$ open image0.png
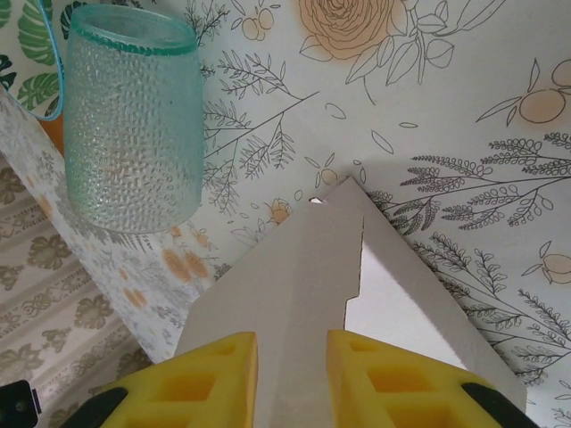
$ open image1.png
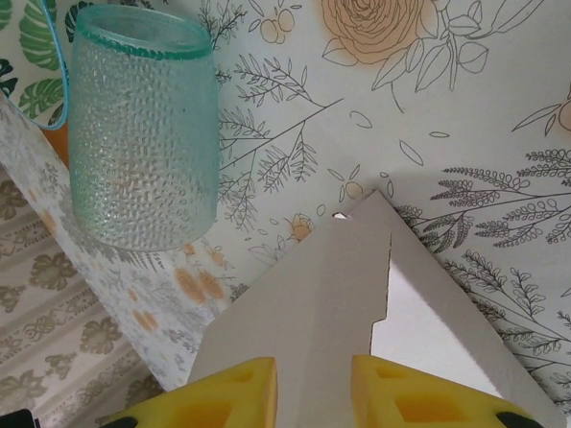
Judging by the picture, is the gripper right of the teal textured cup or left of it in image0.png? right
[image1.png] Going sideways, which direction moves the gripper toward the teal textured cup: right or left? left
